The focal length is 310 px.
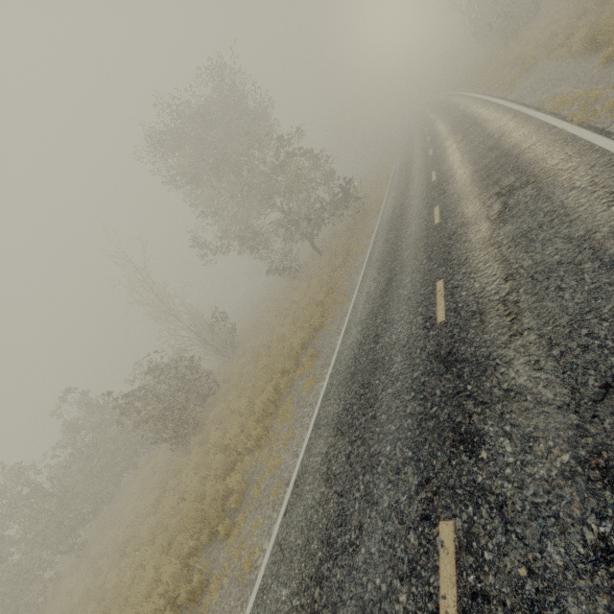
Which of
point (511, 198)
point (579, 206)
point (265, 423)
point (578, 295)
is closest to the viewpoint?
point (578, 295)

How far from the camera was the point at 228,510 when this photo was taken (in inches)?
314

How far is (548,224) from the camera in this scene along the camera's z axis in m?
5.55

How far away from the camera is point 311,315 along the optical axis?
47.4ft

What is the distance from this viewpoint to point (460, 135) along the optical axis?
15648mm

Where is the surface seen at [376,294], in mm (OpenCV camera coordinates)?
(2195, -409, 9688)

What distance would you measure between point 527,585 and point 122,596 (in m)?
11.2

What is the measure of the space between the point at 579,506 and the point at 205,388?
57.0 feet

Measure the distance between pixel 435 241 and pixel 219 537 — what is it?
9.33 meters

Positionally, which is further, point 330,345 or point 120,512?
point 120,512

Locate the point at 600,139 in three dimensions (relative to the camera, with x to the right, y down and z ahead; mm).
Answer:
(5982, -3417, 6266)

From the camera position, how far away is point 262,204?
1014 inches

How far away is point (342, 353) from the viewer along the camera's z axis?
342 inches

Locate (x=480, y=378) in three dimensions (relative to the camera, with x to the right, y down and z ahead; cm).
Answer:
(244, 101, 433)

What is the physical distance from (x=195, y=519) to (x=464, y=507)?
715 centimetres

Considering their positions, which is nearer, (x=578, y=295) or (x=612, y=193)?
(x=578, y=295)

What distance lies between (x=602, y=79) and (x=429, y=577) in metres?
12.5

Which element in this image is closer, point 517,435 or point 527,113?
point 517,435

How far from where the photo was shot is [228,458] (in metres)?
9.81

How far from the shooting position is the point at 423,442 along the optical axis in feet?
14.2

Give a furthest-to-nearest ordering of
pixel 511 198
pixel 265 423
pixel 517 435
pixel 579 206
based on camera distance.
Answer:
1. pixel 265 423
2. pixel 511 198
3. pixel 579 206
4. pixel 517 435

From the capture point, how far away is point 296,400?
9.41m
